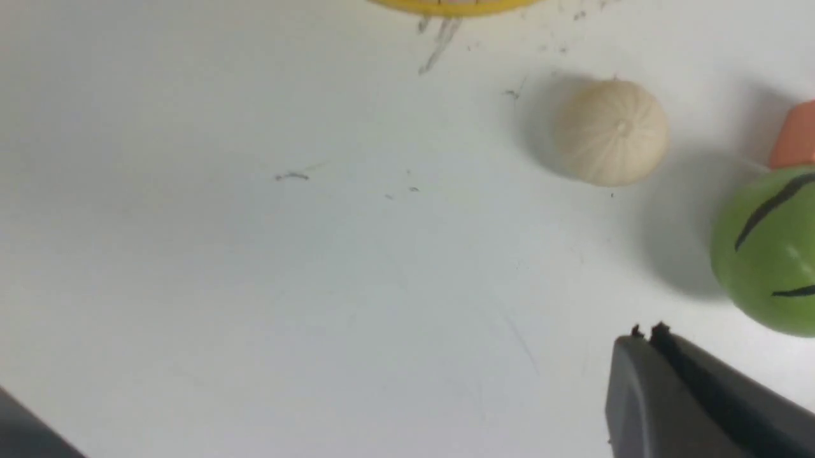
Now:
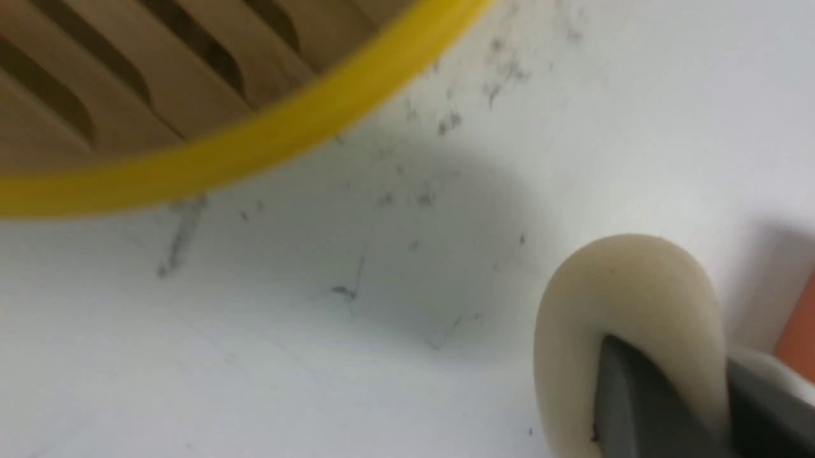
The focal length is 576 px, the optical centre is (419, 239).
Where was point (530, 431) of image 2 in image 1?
[606, 203]
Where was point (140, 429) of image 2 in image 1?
[377, 165]
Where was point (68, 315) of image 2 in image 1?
[356, 88]
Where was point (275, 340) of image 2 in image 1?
[463, 119]
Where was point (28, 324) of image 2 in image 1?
[334, 90]
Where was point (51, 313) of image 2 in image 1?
[347, 86]
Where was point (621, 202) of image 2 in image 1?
[671, 59]
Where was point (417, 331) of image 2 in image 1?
[545, 125]
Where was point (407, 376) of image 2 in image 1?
[535, 154]
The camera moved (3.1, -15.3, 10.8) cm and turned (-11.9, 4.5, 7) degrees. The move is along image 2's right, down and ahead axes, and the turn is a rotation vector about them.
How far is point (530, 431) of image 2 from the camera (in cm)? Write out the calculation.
In image 1: (606, 203)
Lens distortion: small
With the camera's turn undone = (606, 203) rotated by (11.9, -4.5, -7) degrees = (550, 61)
Shift in y = 61 − 431 = -370 px
Pixels from centre = 61 − 239 = -178 px
Depth = (focal length × move down − pixels from centre × move ahead) / shift = (576 × (-15.3) − (-178) × 10.8) / (-370) = (-8812.8 − (-1922.4)) / (-370) = -6890.4 / (-370) = 18.6 cm
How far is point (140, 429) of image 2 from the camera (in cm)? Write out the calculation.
In image 1: (377, 165)
Lens distortion: small
With the camera's turn undone = (377, 165) rotated by (11.9, -4.5, -7) degrees = (311, 46)
Shift in y = 46 − 429 = -383 px
Pixels from centre = 46 − 239 = -193 px
Depth = (focal length × move down − pixels from centre × move ahead) / shift = (576 × (-15.3) − (-193) × 10.8) / (-383) = (-8812.8 − (-2084.4)) / (-383) = -6728.4 / (-383) = 17.6 cm
